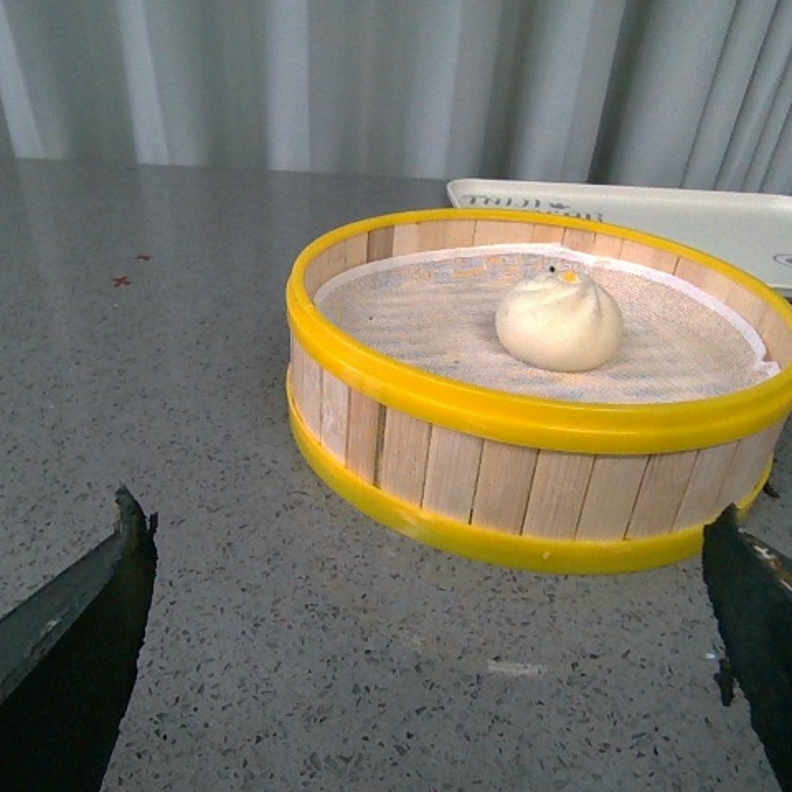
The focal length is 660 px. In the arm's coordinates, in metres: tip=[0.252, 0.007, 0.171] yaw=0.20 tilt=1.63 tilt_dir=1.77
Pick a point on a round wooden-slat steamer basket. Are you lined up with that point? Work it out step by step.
Round wooden-slat steamer basket: pixel (530, 421)
Going straight down, the gripper lands: below the image
Gap right in the image ≈ 0.043 m
Gap up in the image ≈ 0.096 m
Image right, in the arm's axes = (cos(yaw), sin(yaw)) = (cos(0.20), sin(0.20)) = (0.980, 0.199)
Image up, in the arm's axes = (-sin(yaw), cos(yaw)) = (-0.199, 0.980)
Move = gap right × image right + gap up × image up = 0.043 × (0.980, 0.199) + 0.096 × (-0.199, 0.980) = (0.023, 0.103) m
New position = tip + move = (0.252, 0.007) + (0.023, 0.103) = (0.275, 0.110) m
Distance to move = √(0.023² + 0.103²) = 0.106 m
Lined up (within 0.02 m)? 0.106 ≥ 0.02, so no
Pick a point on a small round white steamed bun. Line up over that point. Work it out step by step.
Small round white steamed bun: pixel (556, 319)
Going straight down, the gripper lands: below the image
Gap right in the image ≈ 0.078 m
Gap up in the image ≈ 0.197 m
Image right, in the arm's axes = (cos(yaw), sin(yaw)) = (cos(0.20), sin(0.20)) = (0.980, 0.199)
Image up, in the arm's axes = (-sin(yaw), cos(yaw)) = (-0.199, 0.980)
Move = gap right × image right + gap up × image up = 0.078 × (0.980, 0.199) + 0.197 × (-0.199, 0.980) = (0.037, 0.209) m
New position = tip + move = (0.252, 0.007) + (0.037, 0.209) = (0.289, 0.216) m
Distance to move = √(0.037² + 0.209²) = 0.212 m
Lined up already (within 0.02 m)? 0.212 ≥ 0.02, so no
